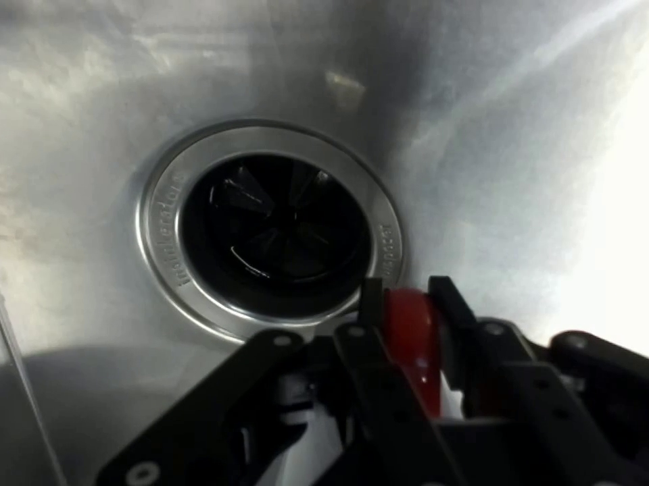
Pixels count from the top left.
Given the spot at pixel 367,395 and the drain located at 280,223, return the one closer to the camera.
the spot at pixel 367,395
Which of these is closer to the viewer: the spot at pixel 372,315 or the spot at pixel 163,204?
the spot at pixel 372,315
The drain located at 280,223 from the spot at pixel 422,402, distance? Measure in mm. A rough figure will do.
162 millimeters
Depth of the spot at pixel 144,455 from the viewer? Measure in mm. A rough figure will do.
84 millimeters
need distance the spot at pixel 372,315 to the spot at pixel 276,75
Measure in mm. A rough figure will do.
92 millimeters
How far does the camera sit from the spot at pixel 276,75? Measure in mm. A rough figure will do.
175 millimeters
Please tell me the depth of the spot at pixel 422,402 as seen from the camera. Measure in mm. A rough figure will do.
91 millimeters
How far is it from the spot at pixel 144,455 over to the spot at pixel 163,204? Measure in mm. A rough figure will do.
145 millimeters
